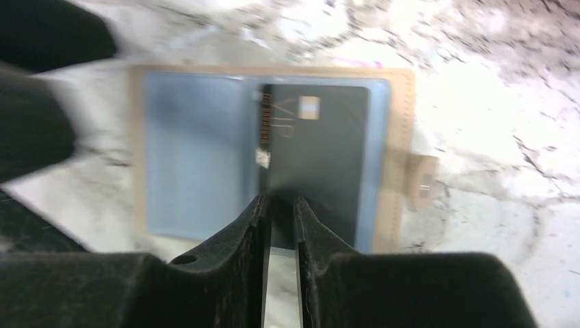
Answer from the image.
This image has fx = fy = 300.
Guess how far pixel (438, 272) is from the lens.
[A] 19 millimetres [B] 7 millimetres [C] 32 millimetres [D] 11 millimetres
[C] 32 millimetres
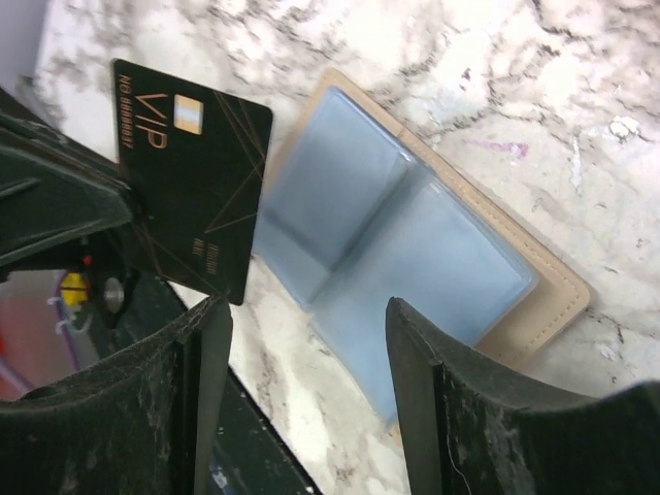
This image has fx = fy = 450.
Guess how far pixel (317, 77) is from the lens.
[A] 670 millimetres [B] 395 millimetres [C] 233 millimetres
[C] 233 millimetres
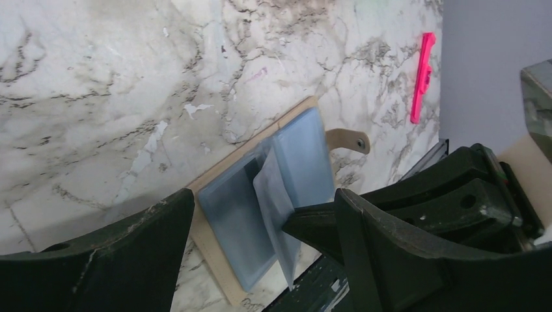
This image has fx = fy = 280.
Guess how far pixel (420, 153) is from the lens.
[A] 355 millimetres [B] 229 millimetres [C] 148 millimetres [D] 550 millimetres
[D] 550 millimetres
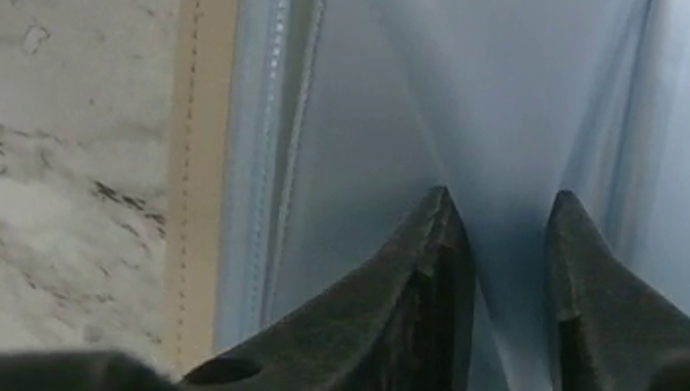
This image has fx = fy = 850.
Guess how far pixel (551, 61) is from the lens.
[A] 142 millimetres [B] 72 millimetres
[A] 142 millimetres
